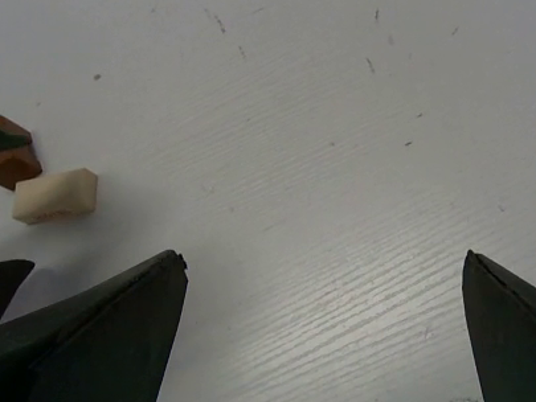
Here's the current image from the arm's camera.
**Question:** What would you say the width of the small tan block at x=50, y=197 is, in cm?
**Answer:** It measures about 3.3 centimeters.

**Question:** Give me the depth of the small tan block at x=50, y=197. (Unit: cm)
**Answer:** 37.7 centimeters or so.

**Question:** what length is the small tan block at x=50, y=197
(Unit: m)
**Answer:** I'd guess 0.063 meters.

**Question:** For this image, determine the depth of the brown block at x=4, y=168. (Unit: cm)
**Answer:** Around 38.5 centimeters.

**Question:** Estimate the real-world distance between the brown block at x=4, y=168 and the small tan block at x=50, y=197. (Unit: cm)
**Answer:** It comes to 4.6 centimeters.

